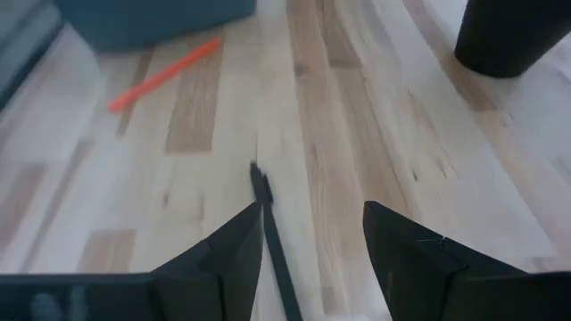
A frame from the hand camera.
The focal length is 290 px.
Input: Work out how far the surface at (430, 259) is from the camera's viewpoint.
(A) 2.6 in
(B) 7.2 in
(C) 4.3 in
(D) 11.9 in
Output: A
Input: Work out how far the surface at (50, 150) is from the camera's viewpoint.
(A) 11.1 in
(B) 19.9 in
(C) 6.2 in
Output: A
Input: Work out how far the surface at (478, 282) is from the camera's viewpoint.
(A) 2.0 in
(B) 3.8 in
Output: A
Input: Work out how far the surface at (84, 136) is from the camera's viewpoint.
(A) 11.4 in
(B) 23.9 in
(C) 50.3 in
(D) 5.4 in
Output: A
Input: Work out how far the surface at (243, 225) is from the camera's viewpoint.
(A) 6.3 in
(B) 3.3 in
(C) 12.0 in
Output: B
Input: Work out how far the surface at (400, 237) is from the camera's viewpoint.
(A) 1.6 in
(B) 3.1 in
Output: B
